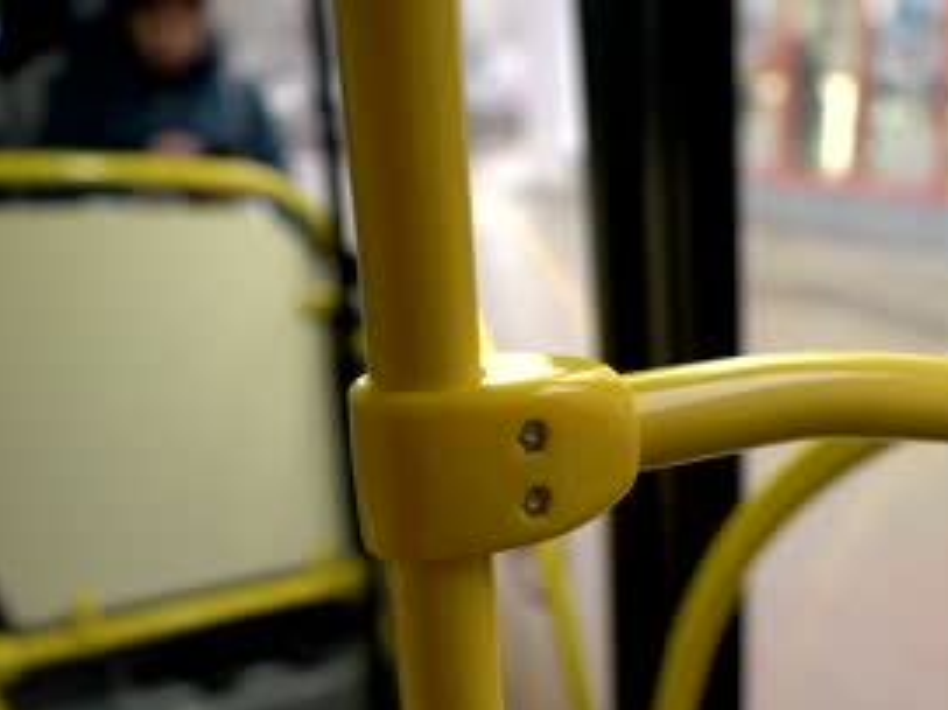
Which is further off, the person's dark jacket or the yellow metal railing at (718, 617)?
The person's dark jacket is farther.
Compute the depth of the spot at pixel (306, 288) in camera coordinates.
Maybe 2.60 meters.
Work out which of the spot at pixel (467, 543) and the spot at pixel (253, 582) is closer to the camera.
It's the spot at pixel (467, 543).
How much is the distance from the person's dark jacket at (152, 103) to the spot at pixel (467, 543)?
Around 2.33 meters, point to point.
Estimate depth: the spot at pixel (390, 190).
About 0.85 meters from the camera.
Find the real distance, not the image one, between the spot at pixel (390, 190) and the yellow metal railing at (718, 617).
~0.55 meters
